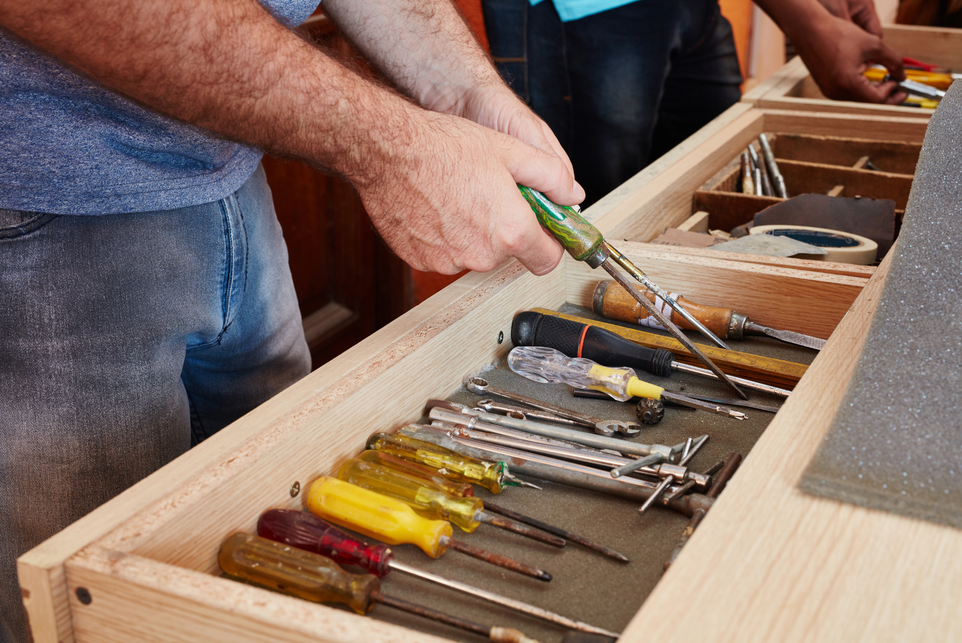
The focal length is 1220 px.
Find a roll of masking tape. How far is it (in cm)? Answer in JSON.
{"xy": [826, 242], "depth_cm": 115.2}
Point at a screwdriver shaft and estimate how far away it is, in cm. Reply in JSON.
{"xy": [499, 599], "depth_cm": 69.0}
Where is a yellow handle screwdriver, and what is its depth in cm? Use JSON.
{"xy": [395, 523], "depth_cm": 73.8}
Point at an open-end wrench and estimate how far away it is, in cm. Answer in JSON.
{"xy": [554, 409], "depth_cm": 87.5}
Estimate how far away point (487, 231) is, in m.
0.890
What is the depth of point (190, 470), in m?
0.725
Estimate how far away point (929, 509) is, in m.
0.650
